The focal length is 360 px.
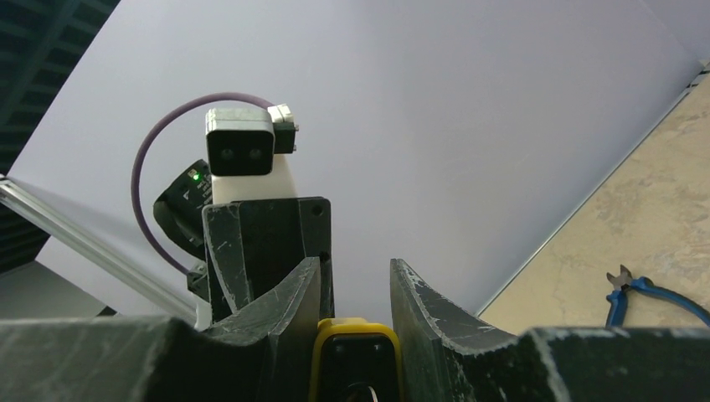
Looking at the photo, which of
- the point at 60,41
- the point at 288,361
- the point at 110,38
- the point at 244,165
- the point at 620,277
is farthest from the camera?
the point at 60,41

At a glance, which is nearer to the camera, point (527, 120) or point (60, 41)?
point (527, 120)

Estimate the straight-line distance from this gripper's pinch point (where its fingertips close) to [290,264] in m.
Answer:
0.106

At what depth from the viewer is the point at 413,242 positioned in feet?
2.524

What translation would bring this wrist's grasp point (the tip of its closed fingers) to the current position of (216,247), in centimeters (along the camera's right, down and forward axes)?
(-8.6, -0.1, 7.1)

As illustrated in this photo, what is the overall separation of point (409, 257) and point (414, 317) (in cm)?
69.8

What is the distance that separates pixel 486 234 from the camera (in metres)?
0.763

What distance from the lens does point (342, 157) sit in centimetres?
72.8

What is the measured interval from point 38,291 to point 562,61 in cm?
360.2

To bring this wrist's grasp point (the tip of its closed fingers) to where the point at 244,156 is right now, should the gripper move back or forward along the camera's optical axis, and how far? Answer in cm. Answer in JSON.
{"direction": "forward", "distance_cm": 9.0}

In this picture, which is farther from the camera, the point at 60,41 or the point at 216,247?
the point at 60,41

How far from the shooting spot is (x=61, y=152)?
2.376 ft

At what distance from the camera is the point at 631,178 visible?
618 millimetres

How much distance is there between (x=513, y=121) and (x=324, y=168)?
38.4 centimetres

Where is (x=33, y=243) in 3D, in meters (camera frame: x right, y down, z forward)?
(-2.656, 0.302, 2.910)

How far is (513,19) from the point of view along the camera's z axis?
664mm

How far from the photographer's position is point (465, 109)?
703 millimetres

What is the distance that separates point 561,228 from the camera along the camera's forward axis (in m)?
0.719

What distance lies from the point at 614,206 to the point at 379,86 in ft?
1.523

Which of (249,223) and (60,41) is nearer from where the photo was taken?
(249,223)

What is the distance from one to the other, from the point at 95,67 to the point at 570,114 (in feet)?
3.015

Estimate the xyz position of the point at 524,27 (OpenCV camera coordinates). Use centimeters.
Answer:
(30.1, -33.1, 66.7)

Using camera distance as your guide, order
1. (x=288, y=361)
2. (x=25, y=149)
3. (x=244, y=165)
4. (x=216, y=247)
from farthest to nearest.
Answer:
(x=25, y=149) → (x=244, y=165) → (x=216, y=247) → (x=288, y=361)

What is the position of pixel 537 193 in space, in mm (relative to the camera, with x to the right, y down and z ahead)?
(359, -25, 741)

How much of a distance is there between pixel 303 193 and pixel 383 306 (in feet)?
1.004

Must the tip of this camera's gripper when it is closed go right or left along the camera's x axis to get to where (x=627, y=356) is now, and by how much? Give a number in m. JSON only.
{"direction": "right", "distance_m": 0.025}

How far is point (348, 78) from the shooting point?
2.267ft
